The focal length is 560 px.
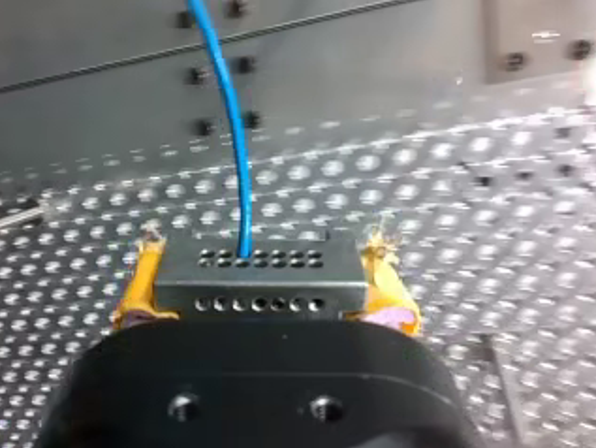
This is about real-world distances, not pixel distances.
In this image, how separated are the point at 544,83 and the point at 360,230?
122 millimetres

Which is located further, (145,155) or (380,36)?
(145,155)

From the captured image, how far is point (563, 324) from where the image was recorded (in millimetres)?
329

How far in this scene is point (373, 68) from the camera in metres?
0.313

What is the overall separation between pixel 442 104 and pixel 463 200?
54 millimetres

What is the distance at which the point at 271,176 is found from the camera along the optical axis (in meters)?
0.338

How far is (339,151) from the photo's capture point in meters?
0.327

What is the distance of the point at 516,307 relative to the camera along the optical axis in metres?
0.332

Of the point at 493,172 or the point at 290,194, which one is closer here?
the point at 493,172

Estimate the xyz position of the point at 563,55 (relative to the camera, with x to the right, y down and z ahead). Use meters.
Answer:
(0.131, -0.083, 0.291)

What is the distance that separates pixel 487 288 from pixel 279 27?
19.0 centimetres

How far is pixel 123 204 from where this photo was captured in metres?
0.360

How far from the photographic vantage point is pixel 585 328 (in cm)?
32.7

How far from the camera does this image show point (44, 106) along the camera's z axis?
0.354 metres

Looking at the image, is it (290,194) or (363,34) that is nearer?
(363,34)

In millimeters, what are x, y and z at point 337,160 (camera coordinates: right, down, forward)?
(23, -36, 329)

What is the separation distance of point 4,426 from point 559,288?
1.332ft
